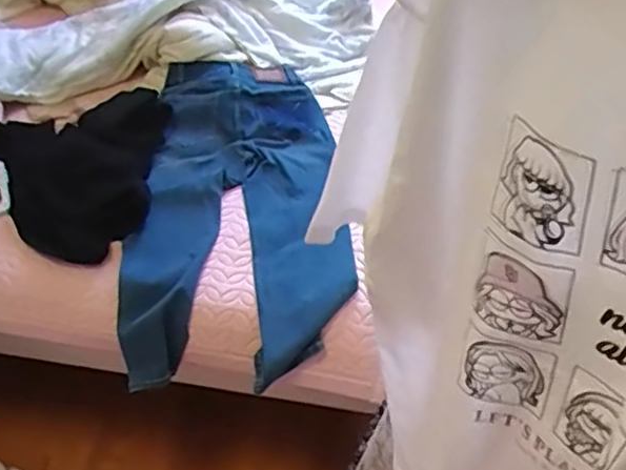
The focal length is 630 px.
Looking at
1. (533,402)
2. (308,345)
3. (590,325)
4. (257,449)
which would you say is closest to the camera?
(590,325)

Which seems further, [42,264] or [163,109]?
[163,109]

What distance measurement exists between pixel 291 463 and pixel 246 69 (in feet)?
2.760

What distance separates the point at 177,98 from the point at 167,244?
0.382 meters

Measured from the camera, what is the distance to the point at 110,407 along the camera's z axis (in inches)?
48.13

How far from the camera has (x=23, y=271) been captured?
112.6cm

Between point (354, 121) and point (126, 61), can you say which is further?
point (126, 61)

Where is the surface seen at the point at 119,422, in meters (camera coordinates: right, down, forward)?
(-0.374, 0.361, 1.216)

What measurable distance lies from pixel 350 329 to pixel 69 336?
1.633 ft

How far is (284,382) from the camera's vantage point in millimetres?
1092

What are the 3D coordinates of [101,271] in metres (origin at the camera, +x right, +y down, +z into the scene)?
(-0.381, 0.066, 1.122)

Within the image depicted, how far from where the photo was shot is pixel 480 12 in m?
0.337

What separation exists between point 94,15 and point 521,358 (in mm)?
1383

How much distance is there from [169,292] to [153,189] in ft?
0.803

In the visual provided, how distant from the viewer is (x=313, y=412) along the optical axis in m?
1.202

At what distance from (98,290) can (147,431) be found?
0.306 meters

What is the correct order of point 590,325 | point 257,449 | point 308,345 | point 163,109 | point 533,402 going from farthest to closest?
point 163,109
point 257,449
point 308,345
point 533,402
point 590,325

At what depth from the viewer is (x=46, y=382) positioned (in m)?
1.205

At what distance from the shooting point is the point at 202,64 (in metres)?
1.408

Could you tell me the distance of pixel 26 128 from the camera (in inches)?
53.36

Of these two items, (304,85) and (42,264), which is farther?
(304,85)

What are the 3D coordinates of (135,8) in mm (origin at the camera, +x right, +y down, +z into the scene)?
(-405, -515, 1400)

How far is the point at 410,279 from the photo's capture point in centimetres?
47.4
